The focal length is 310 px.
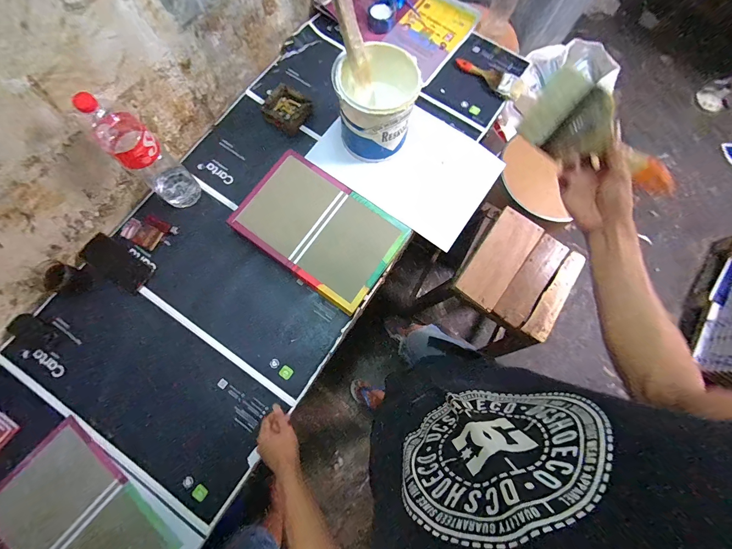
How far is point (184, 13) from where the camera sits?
0.67 m

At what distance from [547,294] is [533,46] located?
4.043 ft

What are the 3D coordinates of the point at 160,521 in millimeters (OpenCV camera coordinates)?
(-425, 511, 647)

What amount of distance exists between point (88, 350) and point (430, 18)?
52.87 inches

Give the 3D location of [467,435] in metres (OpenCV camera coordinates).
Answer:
(0.107, 0.170, 0.331)

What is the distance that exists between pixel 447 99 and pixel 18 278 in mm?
1142

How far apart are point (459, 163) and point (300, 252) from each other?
499 mm

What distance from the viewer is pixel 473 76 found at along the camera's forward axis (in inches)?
36.09

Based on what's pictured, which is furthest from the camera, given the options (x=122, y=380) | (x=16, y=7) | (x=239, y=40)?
(x=239, y=40)

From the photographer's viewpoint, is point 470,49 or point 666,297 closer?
point 470,49

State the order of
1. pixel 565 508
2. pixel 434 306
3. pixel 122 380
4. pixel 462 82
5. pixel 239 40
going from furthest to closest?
pixel 434 306 > pixel 462 82 > pixel 239 40 > pixel 122 380 > pixel 565 508

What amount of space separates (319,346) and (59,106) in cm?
68.4

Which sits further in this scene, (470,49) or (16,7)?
(470,49)

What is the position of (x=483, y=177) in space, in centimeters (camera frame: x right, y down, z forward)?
(31.9, -26.4, 85.1)

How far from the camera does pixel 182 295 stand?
0.76 metres

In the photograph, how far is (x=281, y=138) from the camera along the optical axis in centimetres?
86.2

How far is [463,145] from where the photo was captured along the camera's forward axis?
2.838 feet

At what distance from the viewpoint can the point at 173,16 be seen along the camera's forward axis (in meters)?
0.65

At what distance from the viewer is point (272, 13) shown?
0.85m

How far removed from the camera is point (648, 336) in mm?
417

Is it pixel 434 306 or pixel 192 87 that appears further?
pixel 434 306

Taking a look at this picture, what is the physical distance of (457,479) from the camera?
28.5 cm

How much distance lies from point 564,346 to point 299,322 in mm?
1496
